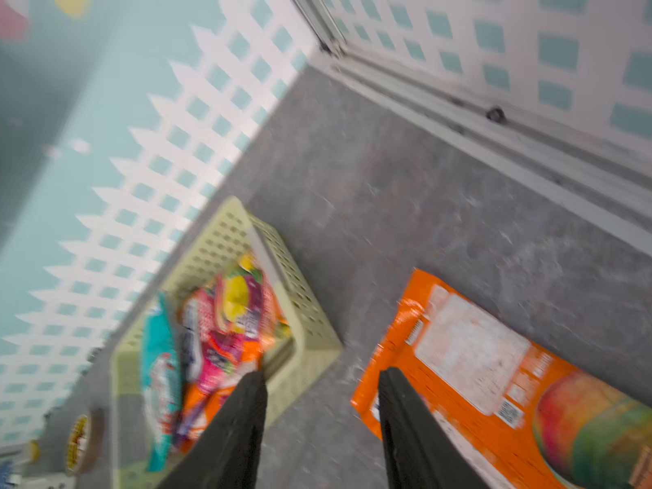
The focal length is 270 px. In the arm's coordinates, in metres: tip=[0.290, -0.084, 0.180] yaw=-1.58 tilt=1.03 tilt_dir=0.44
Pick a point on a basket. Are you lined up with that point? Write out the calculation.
Basket: at (297, 360)
Where the gripper would land if it went straight down: (438, 381)
Gap right in the image ≈ -0.100 m
Gap up in the image ≈ 0.012 m
Image right, in the arm's axes = (cos(yaw), sin(yaw)) = (cos(-1.58), sin(-1.58)) = (-0.009, -1.000)
Image up, in the arm's axes = (-sin(yaw), cos(yaw)) = (1.000, -0.009)
Move = gap right × image right + gap up × image up = -0.100 × (-0.009, -1.000) + 0.012 × (1.000, -0.009) = (0.013, 0.100) m
Target = tip + move = (0.290, -0.084) + (0.013, 0.100) = (0.303, 0.016) m
Length of the move = √(0.013² + 0.100²) = 0.101 m
Lined up (within 0.02 m)? 0.101 ≥ 0.02, so no
